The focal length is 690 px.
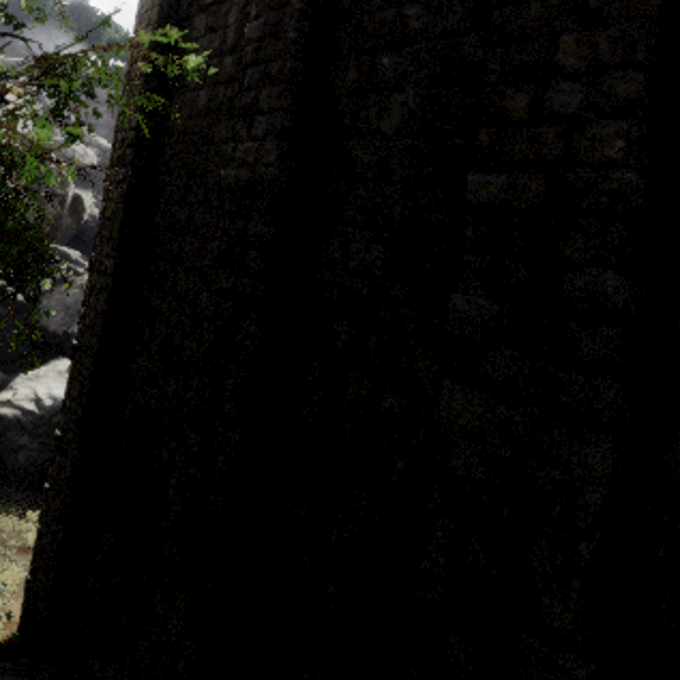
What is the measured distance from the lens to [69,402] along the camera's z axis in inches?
499

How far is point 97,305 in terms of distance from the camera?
12.1 metres

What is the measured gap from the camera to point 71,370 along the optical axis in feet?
42.0

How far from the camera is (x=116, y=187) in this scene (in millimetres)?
11978

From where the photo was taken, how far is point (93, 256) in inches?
494

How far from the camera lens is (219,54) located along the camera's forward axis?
9.98 m
